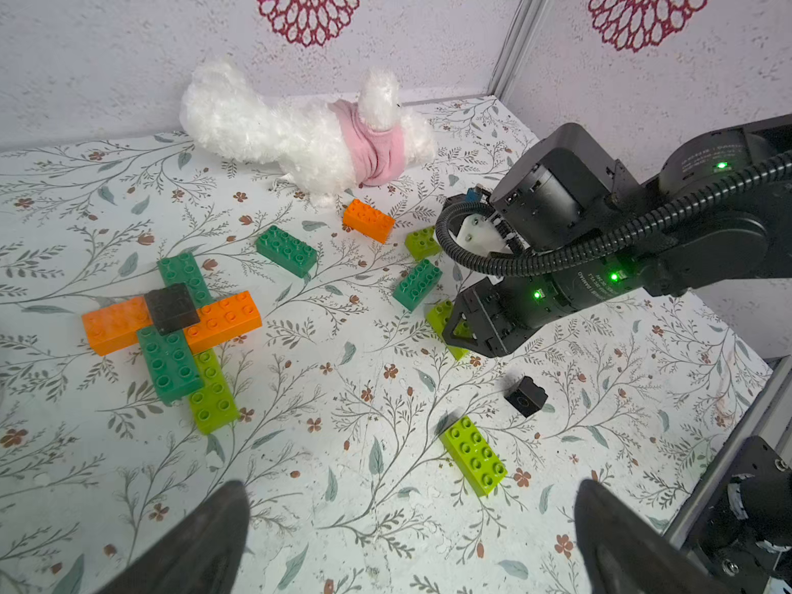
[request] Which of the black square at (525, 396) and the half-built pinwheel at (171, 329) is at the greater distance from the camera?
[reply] The black square.
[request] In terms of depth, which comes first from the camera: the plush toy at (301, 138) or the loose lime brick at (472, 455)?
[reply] The loose lime brick.
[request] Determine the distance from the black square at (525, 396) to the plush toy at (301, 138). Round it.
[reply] Around 0.37 m.
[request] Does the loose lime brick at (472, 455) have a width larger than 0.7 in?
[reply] Yes.
